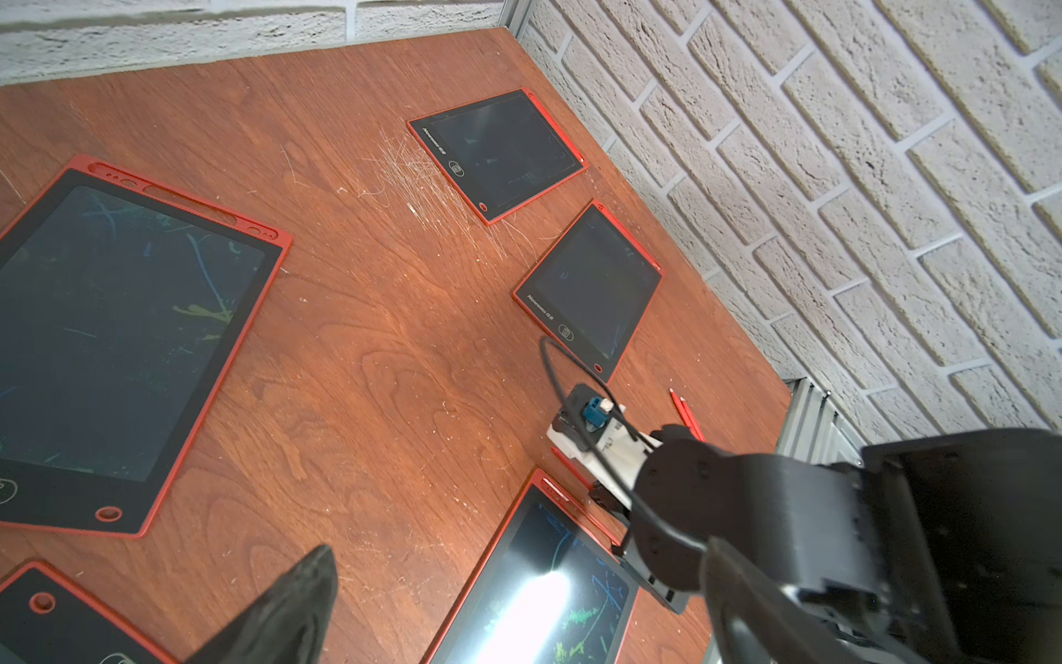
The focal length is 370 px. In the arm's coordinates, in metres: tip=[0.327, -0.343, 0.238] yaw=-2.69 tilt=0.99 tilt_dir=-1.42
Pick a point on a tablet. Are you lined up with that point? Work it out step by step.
Tablet: pixel (138, 273)
Spot straight below the gripper: (398, 542)
Offset right in the image ~ -0.202 m
Offset up in the image ~ 0.160 m
Image right, in the arm's axes = (cos(yaw), sin(yaw)) = (cos(-2.69), sin(-2.69)) = (-0.900, -0.436)
Image up, in the arm's axes = (-sin(yaw), cos(yaw)) = (0.436, -0.900)
Move = offset right * image right + offset up * image up = -0.202 * (-0.900, -0.436) + 0.160 * (0.436, -0.900) = (0.252, -0.056) m
New position = tip + move = (0.327, -0.343) + (0.252, -0.056) = (0.579, -0.399) m
Distance to move = sqrt(0.252**2 + (-0.056)**2) = 0.258 m
Lined up (within 0.02 m)? 0.258 >= 0.02, so no
